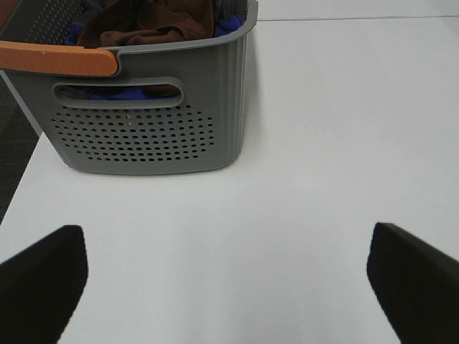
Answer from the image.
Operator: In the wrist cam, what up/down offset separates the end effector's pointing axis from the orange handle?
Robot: Move 4.4 cm up.
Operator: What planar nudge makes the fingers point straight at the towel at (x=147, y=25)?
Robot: Correction is 9.9 cm to the left and 6.7 cm up.
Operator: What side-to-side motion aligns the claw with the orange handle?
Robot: My estimate is 13.8 cm to the left.
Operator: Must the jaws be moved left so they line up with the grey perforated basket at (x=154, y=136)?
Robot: Yes.
